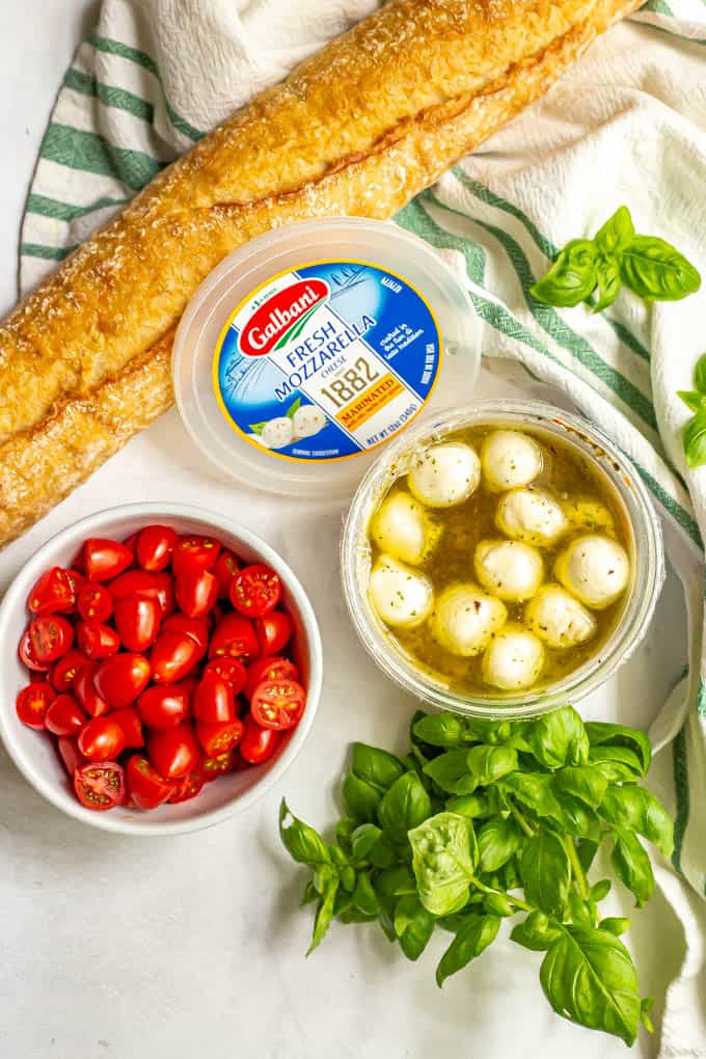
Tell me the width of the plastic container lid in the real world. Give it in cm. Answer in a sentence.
The width of the plastic container lid is 12.1cm.
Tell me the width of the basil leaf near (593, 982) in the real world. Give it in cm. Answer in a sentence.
The width of the basil leaf near (593, 982) is 3.3cm.
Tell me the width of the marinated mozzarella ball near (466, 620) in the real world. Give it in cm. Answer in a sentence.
The width of the marinated mozzarella ball near (466, 620) is 2.8cm.
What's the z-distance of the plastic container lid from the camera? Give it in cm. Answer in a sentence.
The camera sees the plastic container lid at a depth of 60.2cm.
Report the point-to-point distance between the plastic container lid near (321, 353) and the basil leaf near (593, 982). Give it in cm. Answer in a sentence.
In the real scene, the plastic container lid near (321, 353) and the basil leaf near (593, 982) are separated by 25.7cm, point to point.
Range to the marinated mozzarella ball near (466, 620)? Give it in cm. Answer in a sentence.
The z-distance from the camera to the marinated mozzarella ball near (466, 620) is 57.5cm.
